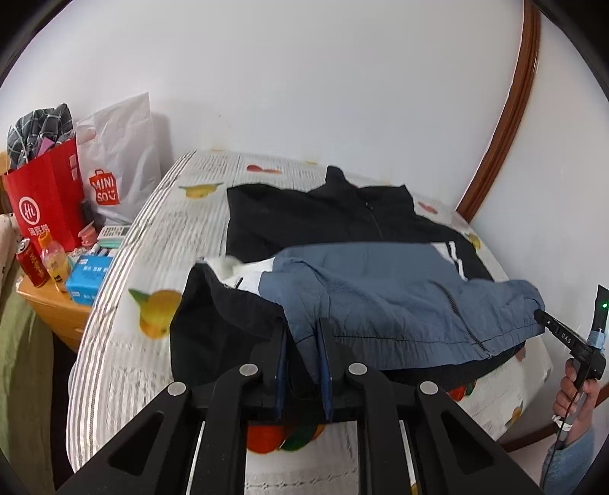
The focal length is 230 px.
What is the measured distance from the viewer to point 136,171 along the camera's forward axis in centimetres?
41.2

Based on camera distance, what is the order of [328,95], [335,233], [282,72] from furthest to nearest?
[328,95]
[282,72]
[335,233]

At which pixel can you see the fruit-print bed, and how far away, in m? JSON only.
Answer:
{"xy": [160, 244], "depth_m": 0.266}

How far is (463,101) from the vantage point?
1.521 ft

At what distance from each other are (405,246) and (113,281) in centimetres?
43.4

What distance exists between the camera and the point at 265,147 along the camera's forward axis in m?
0.53

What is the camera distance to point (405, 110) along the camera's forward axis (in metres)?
0.49

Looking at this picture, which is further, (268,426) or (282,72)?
(282,72)

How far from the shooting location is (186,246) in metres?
0.28

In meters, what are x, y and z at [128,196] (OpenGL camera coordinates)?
(-0.403, 0.160, -0.423)

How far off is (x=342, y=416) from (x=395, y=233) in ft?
1.32

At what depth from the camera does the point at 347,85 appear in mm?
445

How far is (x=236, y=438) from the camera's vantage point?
4.6cm

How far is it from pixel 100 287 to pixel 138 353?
10.4 centimetres

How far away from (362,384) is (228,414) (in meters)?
0.04

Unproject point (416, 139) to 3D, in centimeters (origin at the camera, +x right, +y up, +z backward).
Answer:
(33.9, 36.5, -55.4)

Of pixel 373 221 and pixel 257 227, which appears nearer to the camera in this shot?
pixel 257 227

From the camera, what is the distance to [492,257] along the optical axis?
0.53 meters
